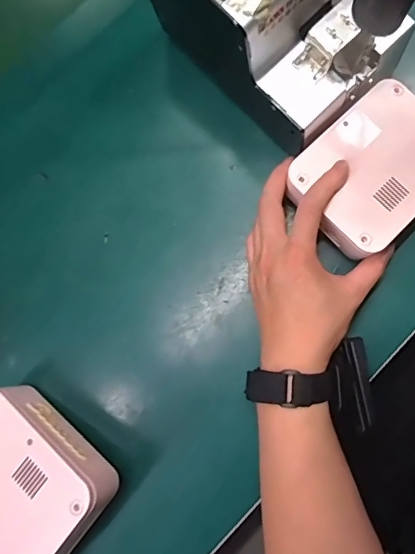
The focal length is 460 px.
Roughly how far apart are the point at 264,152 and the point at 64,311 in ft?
0.78

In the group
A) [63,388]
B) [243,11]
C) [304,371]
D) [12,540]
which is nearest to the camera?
[243,11]

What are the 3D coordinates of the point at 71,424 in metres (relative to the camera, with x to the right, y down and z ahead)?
(-0.109, 0.122, 0.415)

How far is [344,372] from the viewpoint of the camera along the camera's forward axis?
34.7 cm

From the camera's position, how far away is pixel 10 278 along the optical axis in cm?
46.3

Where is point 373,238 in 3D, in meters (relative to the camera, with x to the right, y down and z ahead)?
(0.128, -0.030, 0.332)

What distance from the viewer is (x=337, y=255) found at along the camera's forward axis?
0.39m

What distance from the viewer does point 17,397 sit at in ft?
1.31

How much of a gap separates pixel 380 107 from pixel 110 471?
1.194ft

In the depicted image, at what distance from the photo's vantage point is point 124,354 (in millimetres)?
452

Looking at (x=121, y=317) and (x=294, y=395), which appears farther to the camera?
(x=121, y=317)

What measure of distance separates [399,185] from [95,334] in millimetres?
305

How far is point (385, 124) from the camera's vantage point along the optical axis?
34.4 centimetres

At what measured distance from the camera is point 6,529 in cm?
36.6

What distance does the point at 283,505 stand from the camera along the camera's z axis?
33.6 cm

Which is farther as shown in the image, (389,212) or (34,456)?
(34,456)

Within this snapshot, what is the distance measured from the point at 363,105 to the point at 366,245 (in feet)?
0.38

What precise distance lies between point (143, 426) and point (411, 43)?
0.43 m

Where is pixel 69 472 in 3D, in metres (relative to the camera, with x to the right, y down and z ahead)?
(-0.094, 0.138, 0.356)

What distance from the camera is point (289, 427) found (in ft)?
1.14

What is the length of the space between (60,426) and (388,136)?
1.160ft

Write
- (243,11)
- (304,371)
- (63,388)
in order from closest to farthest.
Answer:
1. (243,11)
2. (304,371)
3. (63,388)

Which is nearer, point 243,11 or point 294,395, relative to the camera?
point 243,11
